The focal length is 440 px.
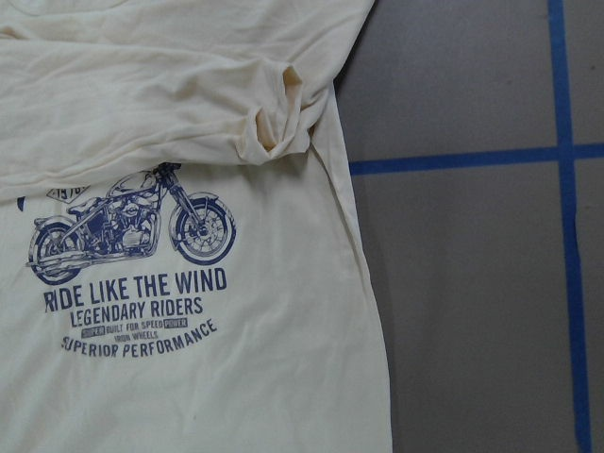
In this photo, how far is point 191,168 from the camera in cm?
31.8

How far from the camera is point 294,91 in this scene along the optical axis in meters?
0.299

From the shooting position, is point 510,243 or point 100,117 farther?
point 100,117

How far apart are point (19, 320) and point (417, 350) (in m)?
0.305

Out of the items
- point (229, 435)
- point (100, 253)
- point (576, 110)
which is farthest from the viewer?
point (100, 253)

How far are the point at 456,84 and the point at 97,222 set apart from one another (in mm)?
277

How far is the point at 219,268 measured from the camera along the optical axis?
0.314 metres

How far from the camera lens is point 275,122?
1.000 feet

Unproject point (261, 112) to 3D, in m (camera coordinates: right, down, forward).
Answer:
(-0.029, -0.079, 0.306)

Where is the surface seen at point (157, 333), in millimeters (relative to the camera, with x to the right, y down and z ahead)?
(-108, 80, 322)

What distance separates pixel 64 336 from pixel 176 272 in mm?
106

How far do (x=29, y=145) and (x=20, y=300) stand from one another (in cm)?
12.2

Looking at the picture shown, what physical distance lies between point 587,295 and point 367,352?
0.142 metres

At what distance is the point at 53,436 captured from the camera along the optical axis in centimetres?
33.4

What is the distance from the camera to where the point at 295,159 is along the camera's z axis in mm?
303

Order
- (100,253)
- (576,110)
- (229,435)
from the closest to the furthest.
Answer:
(576,110)
(229,435)
(100,253)

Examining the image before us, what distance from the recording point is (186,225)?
31.9 cm

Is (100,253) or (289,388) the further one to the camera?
(100,253)

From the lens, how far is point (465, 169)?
0.936 feet

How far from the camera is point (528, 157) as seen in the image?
0.912ft

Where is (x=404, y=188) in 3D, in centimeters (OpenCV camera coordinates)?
(6.8, -2.5, 29.2)

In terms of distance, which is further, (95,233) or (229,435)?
(95,233)

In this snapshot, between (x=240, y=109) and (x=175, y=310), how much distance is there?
0.153 metres
